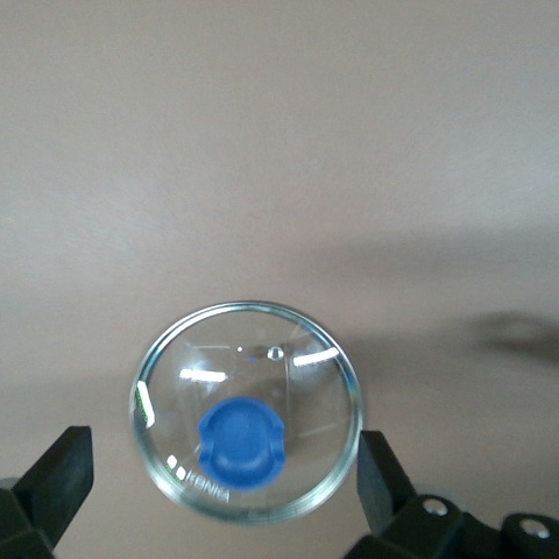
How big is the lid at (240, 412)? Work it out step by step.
Actual size ≈ 17.2 cm
Opposite edges: (132, 412), (361, 412)
Apparent size = 361 − 132 = 229 px
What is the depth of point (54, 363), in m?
0.341
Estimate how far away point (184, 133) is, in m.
0.323
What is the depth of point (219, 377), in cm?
33.6
